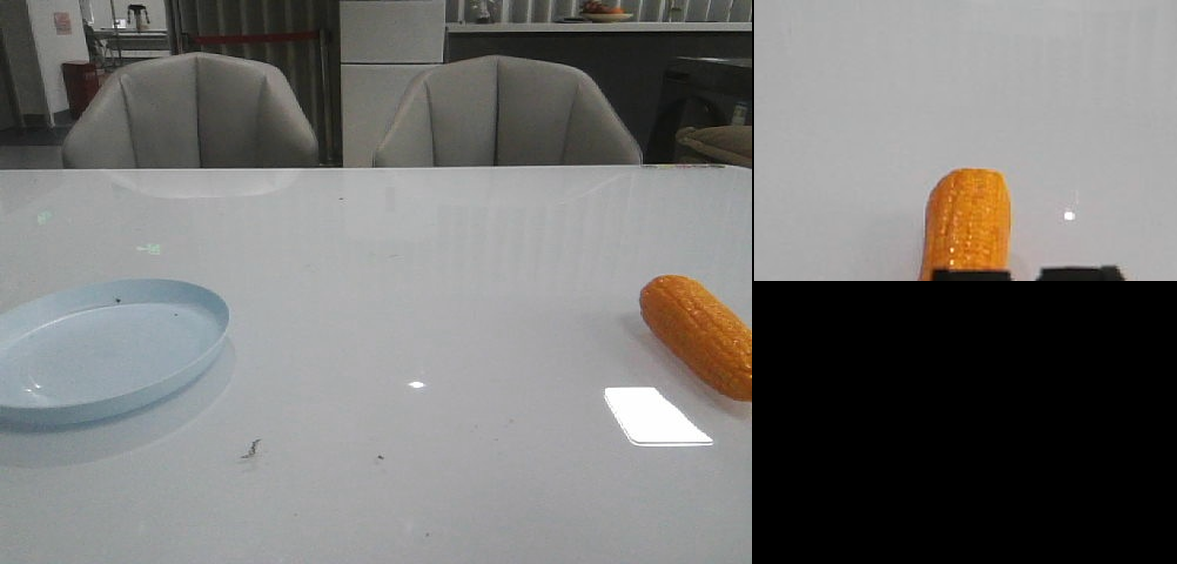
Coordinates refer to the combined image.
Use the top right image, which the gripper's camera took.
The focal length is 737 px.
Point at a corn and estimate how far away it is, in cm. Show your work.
Position in the image: (967, 223)
Endpoints: (925, 239), (1009, 247)
Size in the image = sqrt((1009 - 925)**2 + (247 - 239)**2) = 84 px
Real size ~ 4.0 cm
Distance from the camera = focal length * real size / size in the image = 737 * 4.0 / 84 = 35.1 cm
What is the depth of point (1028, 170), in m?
0.469
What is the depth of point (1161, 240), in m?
0.410
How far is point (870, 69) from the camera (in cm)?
60.0
